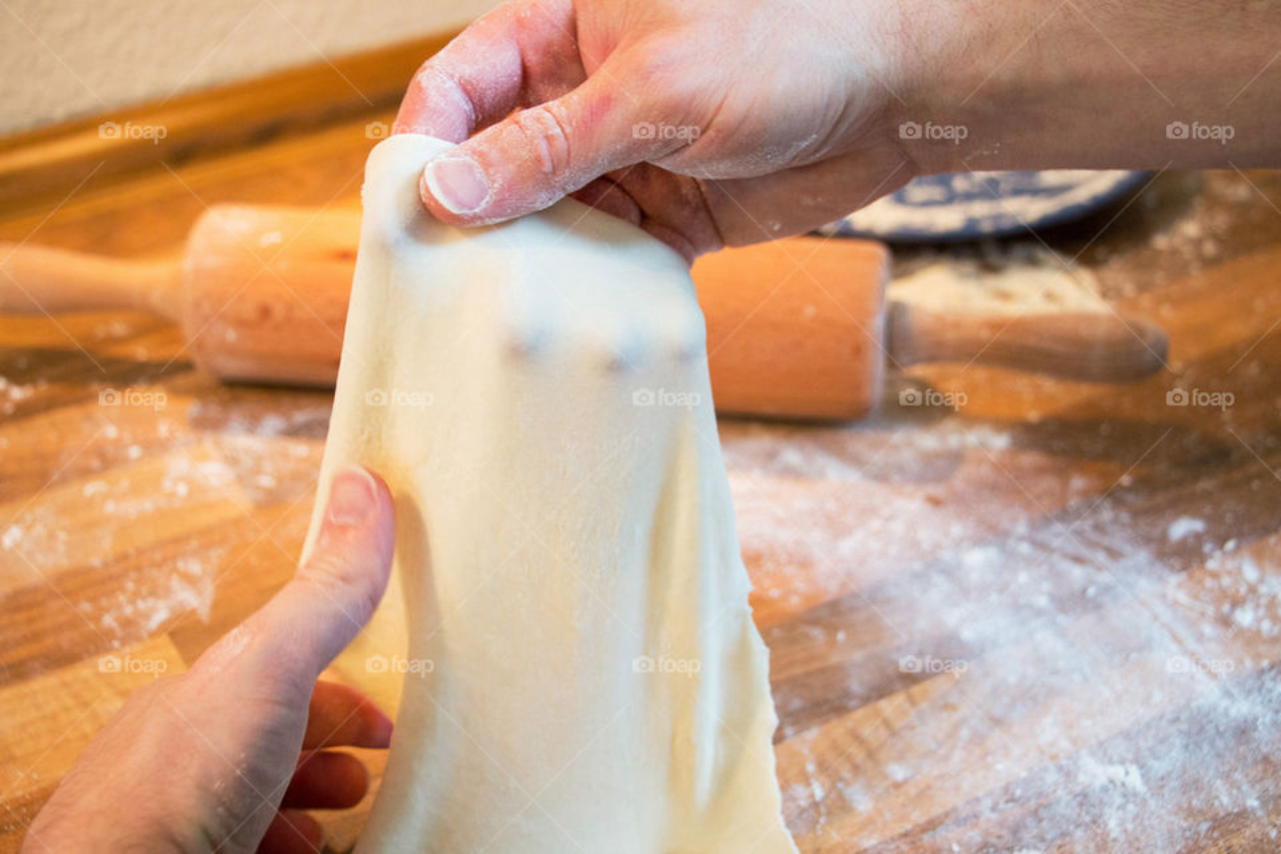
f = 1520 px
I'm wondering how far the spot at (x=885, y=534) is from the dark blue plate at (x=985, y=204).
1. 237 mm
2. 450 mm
1.
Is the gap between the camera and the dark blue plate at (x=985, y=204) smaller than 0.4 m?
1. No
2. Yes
1.
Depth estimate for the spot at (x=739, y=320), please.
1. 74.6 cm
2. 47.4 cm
1.
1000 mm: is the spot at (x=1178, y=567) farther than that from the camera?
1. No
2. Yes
1.
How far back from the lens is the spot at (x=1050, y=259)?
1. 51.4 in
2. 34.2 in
2.
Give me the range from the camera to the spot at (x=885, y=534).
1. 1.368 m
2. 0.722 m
2.
